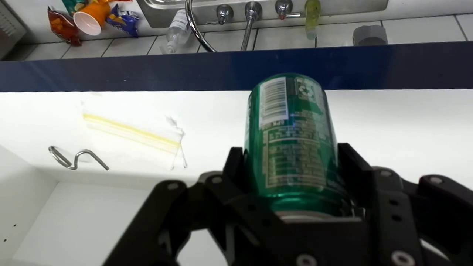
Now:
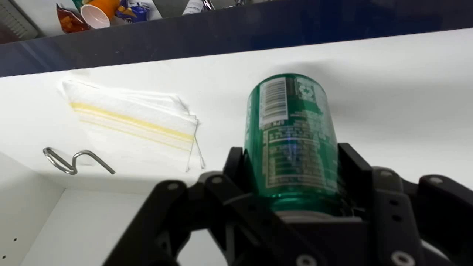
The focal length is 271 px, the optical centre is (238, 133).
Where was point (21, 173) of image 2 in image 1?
[21, 167]
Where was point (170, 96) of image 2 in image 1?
[163, 114]
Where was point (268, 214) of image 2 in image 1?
on the gripper
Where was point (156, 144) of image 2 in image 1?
[148, 147]
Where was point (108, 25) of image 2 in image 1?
[98, 31]
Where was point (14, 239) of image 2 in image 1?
[14, 225]
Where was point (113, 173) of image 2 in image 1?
[107, 169]
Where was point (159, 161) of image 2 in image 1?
[149, 161]
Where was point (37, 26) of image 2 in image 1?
[25, 25]
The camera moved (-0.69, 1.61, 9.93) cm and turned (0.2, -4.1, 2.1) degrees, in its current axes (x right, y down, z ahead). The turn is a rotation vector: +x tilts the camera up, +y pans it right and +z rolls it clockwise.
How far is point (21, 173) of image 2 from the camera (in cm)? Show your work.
Match in image 1: (21, 167)
Lens distortion: small
Corrected for the turn = (21, 167) rotated by (-0.2, 4.1, -2.1) degrees = (52, 173)
Parallax in x = 52 - 21 = 31 px
Pixels from centre = 52 - 238 = -186 px
Depth = (focal length * move right - pixels from centre * move ahead) / parallax = (271 * (-0.69) - (-186) * 9.93) / 31 = (-186.99 - (-1846.98)) / 31 = 1659.99 / 31 = 53.5 cm
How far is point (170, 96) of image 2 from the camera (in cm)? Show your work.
Match in image 1: (163, 114)
Lens distortion: small
Corrected for the turn = (163, 114) rotated by (-0.2, 4.1, -2.1) degrees = (183, 118)
Parallax in y = 118 - 96 = 22 px
Pixels from centre = 118 - 133 = -15 px
Depth = (focal length * move down - pixels from centre * move ahead) / parallax = (271 * 1.61 - (-15) * 9.93) / 22 = (436.31 - (-148.95)) / 22 = 585.26 / 22 = 26.6 cm
